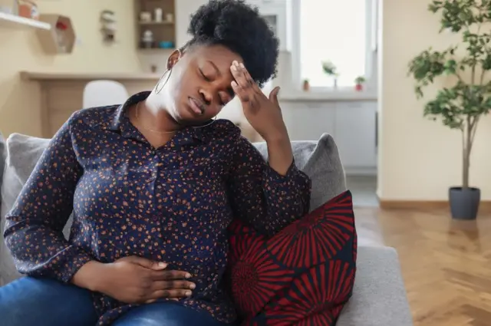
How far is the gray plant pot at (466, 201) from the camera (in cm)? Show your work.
Edge pixels: (464, 187), (464, 219)
Real span ≈ 22.4 cm
Apparent span = 219 − 187 = 32 px
Focal length ≈ 570 px
Depth = focal length × real span ÷ apparent span = 570 × 22.4 ÷ 32 = 399.0 cm
